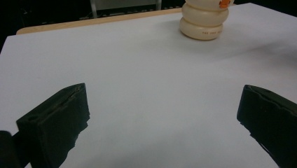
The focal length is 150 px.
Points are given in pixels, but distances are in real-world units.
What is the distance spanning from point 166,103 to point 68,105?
15.3cm

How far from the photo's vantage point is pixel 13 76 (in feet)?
0.781

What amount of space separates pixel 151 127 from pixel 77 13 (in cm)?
162.0

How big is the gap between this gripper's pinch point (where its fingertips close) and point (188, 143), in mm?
88

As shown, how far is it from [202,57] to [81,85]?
0.860 ft

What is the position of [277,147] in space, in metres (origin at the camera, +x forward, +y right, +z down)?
(0.068, 0.058, 0.029)

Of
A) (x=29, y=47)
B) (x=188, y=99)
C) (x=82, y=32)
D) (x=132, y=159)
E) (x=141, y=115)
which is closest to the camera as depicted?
(x=132, y=159)

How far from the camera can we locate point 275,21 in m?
0.459

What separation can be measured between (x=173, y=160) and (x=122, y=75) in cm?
14.9

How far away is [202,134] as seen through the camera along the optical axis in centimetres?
17.9

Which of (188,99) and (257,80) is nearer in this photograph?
(188,99)

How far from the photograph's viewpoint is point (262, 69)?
0.278m

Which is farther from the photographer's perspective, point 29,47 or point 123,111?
point 29,47

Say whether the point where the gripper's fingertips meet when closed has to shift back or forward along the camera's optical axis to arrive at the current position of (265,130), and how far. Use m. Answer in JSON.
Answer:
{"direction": "back", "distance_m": 0.041}

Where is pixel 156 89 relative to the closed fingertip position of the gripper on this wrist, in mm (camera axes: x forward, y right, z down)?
(116, 3, 0)

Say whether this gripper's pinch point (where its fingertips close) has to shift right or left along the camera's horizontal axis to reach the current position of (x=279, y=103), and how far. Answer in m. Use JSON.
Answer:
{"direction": "right", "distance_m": 0.049}

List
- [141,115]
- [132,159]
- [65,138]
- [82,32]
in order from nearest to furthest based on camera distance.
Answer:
[65,138]
[132,159]
[141,115]
[82,32]

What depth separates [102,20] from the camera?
466mm

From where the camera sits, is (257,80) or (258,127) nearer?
(258,127)

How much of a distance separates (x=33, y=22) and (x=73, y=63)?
5.352 feet

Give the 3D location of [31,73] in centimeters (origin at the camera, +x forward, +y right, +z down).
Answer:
(24.4, -19.0, -1.7)

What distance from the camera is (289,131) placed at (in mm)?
62

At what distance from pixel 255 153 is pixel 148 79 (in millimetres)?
165

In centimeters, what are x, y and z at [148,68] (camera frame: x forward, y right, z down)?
(26.6, -0.1, -2.8)

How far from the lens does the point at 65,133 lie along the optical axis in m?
0.068

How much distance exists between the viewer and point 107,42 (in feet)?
1.077

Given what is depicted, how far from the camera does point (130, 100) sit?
212mm
